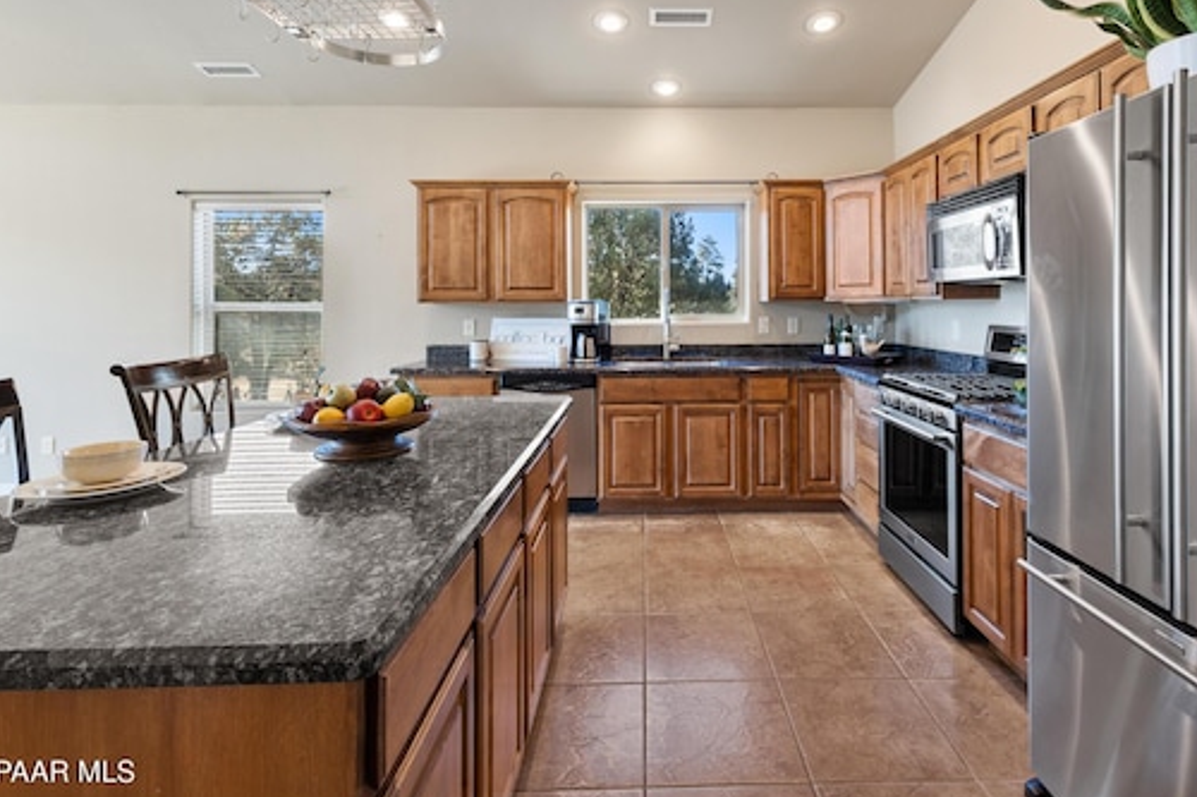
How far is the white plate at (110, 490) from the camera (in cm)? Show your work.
Endpoints: (15, 499), (188, 469)
Actual span: about 35.9 cm
Apparent span = sqrt((188 - 15)^2 + (499 - 469)^2) = 176 px
Focal length: about 620 px
Depth = focal length * actual span / apparent span = 620 * 35.9 / 176 = 126.5 cm
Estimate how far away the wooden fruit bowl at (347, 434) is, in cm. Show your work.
Endpoints: (283, 425), (432, 417)
Actual span: about 37.1 cm
Apparent span = sqrt((432 - 283)^2 + (425 - 417)^2) = 149 px
Depth = focal length * actual span / apparent span = 620 * 37.1 / 149 = 154.4 cm
